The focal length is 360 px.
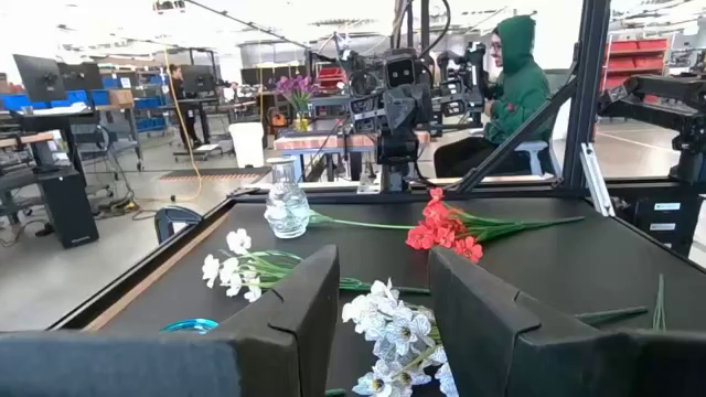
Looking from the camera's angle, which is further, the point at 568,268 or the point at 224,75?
the point at 224,75

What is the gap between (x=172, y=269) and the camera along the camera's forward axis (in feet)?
1.79

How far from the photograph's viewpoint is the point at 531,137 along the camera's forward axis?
0.75 metres

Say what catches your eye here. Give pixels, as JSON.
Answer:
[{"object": "green hood", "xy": [515, 42]}]

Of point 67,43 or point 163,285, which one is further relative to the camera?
point 67,43

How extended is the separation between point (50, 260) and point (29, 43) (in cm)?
266.2

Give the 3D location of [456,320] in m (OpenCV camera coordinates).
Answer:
(0.024, 0.028, 0.084)

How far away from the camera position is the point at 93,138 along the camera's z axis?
154.37 inches

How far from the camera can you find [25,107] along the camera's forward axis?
348.1 centimetres

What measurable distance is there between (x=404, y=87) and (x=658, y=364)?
1.801 ft

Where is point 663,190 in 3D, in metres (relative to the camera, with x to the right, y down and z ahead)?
(0.620, -0.024, 0.711)

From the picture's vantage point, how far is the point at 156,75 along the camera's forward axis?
492.7 cm

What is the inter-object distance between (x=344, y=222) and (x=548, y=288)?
352mm

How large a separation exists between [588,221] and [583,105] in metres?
0.22

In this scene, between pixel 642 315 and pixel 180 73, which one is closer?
pixel 642 315

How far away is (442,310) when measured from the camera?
0.09 meters

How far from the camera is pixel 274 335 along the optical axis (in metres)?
0.06

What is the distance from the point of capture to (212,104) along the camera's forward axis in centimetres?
496.1
